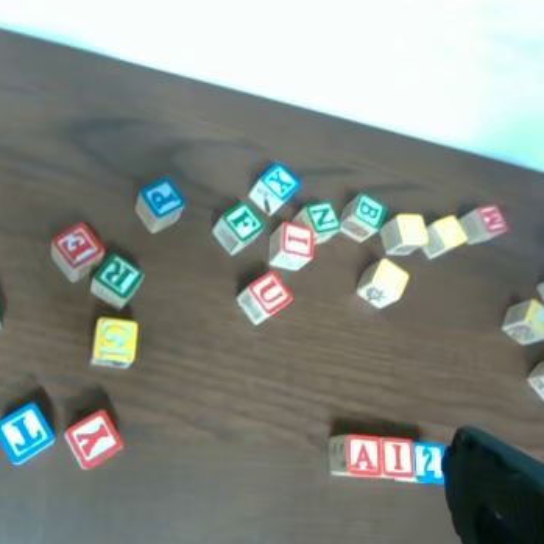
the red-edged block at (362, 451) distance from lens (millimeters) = 396
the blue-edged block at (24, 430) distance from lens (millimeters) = 337
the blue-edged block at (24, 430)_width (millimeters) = 30
